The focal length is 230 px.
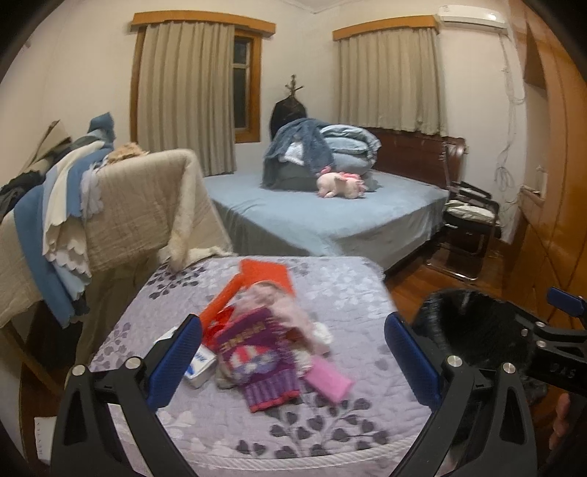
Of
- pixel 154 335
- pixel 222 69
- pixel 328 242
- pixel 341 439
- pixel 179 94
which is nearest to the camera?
pixel 341 439

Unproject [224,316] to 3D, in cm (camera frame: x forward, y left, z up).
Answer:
(33.3, 10.8, -10.5)

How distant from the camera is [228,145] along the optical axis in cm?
239.6

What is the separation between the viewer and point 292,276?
528 mm

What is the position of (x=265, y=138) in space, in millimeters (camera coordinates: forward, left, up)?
(2757, 379, 1503)

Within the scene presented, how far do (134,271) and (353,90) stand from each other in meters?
3.136

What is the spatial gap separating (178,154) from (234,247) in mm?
801

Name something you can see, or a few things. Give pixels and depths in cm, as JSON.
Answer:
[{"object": "white box", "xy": [200, 363], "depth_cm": 27.3}, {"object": "orange sheet", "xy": [264, 275], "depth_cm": 35.6}, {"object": "purple sock", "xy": [261, 360], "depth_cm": 26.7}, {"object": "pink packet", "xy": [328, 380], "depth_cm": 26.6}]

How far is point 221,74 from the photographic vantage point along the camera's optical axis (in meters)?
1.933

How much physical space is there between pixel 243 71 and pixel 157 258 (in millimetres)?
2514

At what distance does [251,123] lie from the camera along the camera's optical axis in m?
2.581

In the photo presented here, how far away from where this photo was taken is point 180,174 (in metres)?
0.528

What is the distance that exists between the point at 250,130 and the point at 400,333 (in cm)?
305.8

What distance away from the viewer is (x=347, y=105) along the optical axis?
247.5 cm

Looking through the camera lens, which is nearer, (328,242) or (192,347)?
(192,347)

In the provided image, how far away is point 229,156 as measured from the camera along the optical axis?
2460mm

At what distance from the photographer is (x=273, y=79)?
2.375 metres

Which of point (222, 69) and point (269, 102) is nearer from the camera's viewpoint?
point (222, 69)
